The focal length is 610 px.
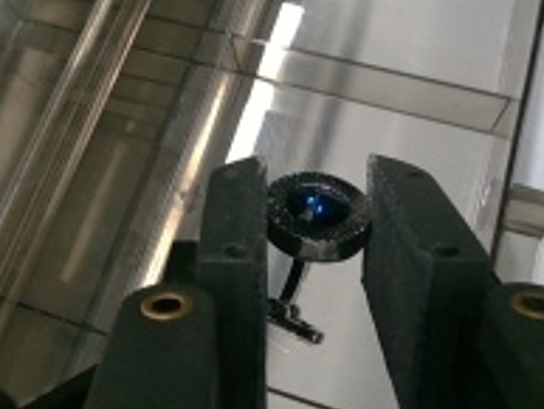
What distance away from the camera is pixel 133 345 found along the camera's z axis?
6.6 centimetres

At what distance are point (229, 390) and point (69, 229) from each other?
0.154 meters

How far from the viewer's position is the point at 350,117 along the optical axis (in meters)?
0.225

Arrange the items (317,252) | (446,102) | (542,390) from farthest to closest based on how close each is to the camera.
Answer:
(446,102) > (317,252) > (542,390)

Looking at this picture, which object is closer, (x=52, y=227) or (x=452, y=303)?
(x=452, y=303)

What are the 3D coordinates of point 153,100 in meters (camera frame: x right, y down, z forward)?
(-0.045, -0.040, 0.231)

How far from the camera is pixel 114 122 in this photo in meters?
0.230

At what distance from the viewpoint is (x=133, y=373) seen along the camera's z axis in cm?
6.2

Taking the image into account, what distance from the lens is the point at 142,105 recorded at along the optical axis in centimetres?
23.1

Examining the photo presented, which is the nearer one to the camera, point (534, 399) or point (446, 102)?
point (534, 399)

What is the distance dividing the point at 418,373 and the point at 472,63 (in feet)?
0.561

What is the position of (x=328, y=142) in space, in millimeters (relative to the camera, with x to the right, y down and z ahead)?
(20, -23, 223)

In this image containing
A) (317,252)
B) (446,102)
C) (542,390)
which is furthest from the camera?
(446,102)

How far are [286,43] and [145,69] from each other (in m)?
0.056

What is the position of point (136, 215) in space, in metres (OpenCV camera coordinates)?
(-0.048, 0.004, 0.217)

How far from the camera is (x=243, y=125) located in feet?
0.751

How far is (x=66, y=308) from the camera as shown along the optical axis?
210 millimetres

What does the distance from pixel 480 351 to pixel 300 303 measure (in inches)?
5.30

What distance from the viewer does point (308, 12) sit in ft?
0.790

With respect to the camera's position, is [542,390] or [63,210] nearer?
[542,390]

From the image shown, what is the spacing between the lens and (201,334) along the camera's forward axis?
2.66 inches

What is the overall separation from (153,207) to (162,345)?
0.155m

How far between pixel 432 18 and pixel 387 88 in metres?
0.036
